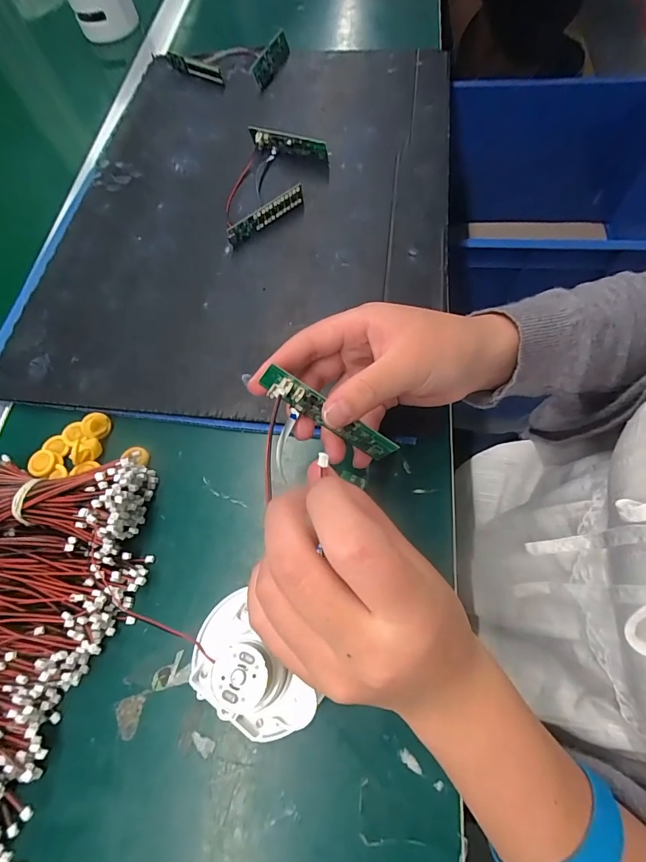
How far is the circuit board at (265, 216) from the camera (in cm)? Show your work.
Edges: (228, 240), (303, 193)
Physical size ≈ 8.0 cm
Apparent size = √((303 − 228)² + (240 − 193)²) = 89 px
Focal length ≈ 410 px
Distance = focal length × physical size / apparent size = 410 × 8.0 / 89 = 36.9 cm
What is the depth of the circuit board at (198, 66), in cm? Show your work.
Edges: (165, 57), (223, 76)
Physical size ≈ 6.9 cm
Apparent size = √((223 − 165)² + (76 − 57)²) = 61 px
Distance = focal length × physical size / apparent size = 410 × 6.9 / 61 = 46.4 cm
